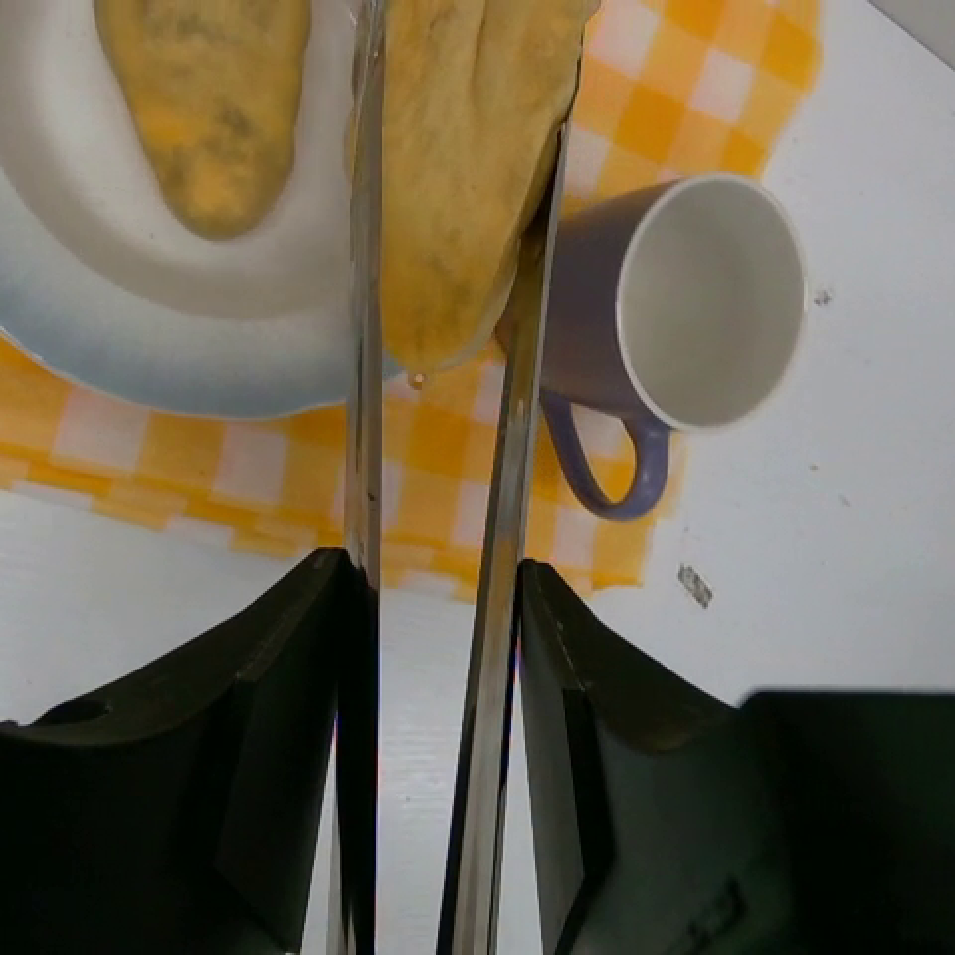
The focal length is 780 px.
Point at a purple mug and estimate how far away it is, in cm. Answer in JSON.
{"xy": [675, 307], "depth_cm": 29.1}
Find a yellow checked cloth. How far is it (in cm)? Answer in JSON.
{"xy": [693, 84], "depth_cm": 32.6}
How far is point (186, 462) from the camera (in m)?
0.263
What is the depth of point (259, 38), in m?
0.237
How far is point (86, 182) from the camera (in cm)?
23.6
